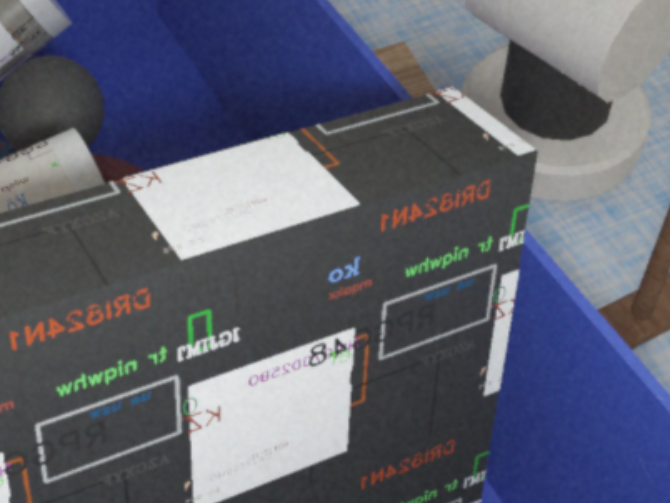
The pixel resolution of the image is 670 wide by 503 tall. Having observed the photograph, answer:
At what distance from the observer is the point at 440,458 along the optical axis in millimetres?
518

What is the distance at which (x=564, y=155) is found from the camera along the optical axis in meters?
0.786

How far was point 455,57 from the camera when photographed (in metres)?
0.892

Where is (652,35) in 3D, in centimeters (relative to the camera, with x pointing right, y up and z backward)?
(19.3, 13.2, -71.5)

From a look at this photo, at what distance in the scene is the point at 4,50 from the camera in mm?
733

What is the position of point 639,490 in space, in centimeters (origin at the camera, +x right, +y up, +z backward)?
(13.0, -10.2, -52.3)

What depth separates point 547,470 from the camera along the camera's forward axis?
0.602m

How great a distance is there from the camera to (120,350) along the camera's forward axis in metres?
0.382

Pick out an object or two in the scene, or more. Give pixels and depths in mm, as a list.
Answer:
- ball (49, 102): 672 mm
- box (115, 395): 393 mm

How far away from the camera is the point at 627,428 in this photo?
50.7 cm

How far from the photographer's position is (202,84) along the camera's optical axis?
0.869m
